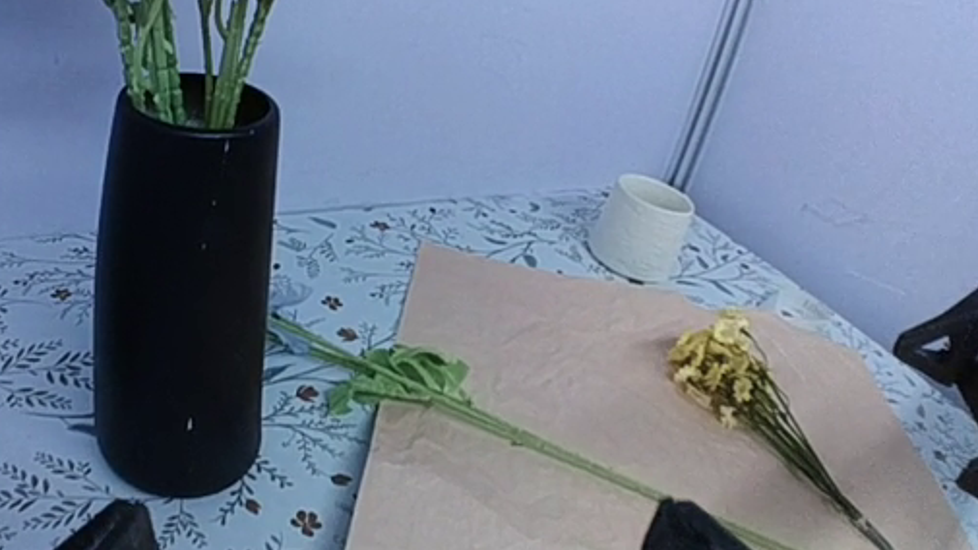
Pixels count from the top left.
<question>In a 1x2 grid whose cells are indexed by decreasing x, which cell contains the black vase, column 0 or column 1?</question>
<answer>column 1</answer>
<question>If the next step is grabbing the black vase, which way, left or right in the camera image, should the gripper head?</question>
<answer>left</answer>
